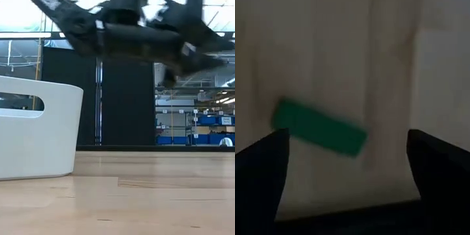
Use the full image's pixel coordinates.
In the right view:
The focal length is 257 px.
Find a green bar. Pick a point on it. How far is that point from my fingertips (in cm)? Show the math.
Where the fingertips would meet: at (350, 137), depth ≈ 10.9 cm
Green bar: at (319, 128), depth ≈ 20.7 cm
Ahead = object depth - fingertip depth = 20.7 - 10.9 = 9.8 cm
Right of the fingertips ≈ -1.5 cm
Down from the fingertips ≈ 1.0 cm
Total distance = √(ahead² + right² + down²) = √(9.8² + (-1.5)² + 1.0²) = 10.0 cm
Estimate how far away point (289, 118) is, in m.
0.203
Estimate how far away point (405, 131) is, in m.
0.239
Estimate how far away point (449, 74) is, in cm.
24.0
